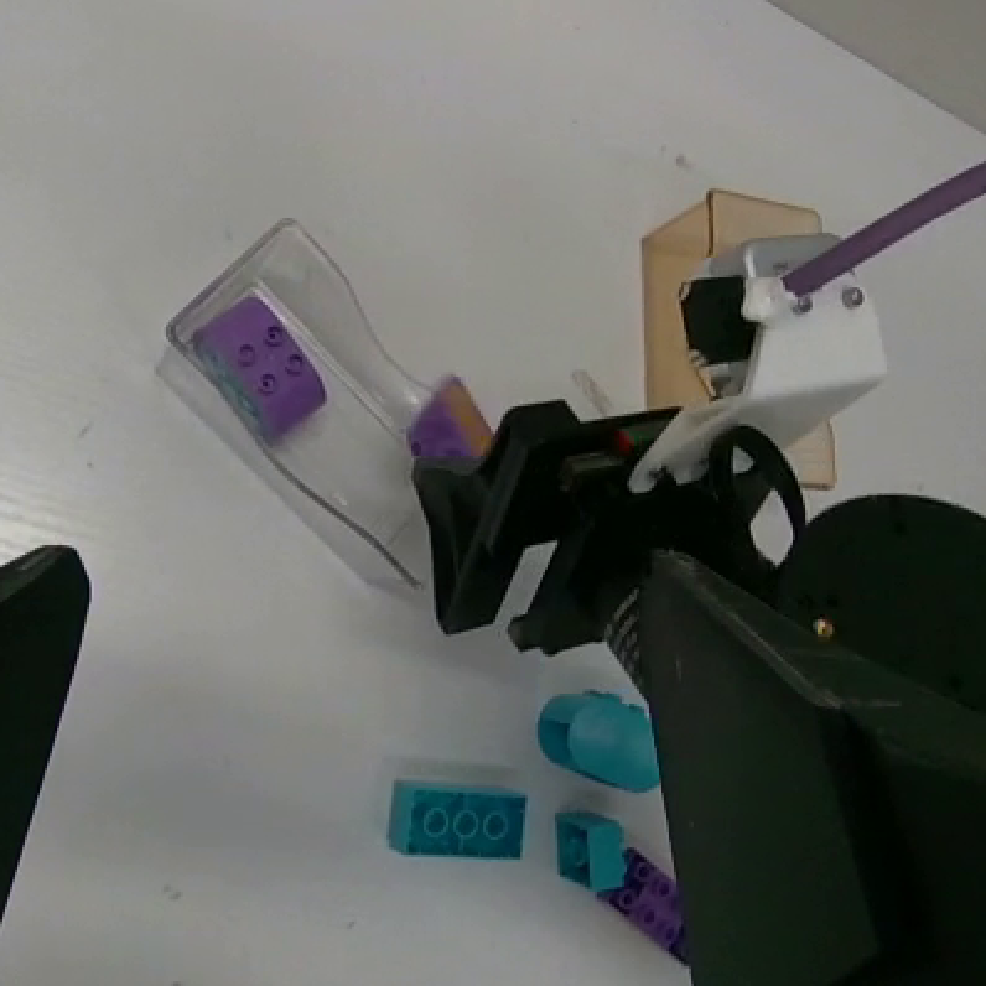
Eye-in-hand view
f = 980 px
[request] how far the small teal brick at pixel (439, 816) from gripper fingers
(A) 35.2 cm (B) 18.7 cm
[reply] A
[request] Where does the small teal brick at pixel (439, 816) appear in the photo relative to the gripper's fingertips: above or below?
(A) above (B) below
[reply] B
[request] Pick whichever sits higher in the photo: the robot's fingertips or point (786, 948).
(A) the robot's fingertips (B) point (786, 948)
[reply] A
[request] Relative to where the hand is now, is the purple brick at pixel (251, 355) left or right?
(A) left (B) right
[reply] A
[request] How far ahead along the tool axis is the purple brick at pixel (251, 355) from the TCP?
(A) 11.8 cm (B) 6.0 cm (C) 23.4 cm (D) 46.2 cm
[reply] C
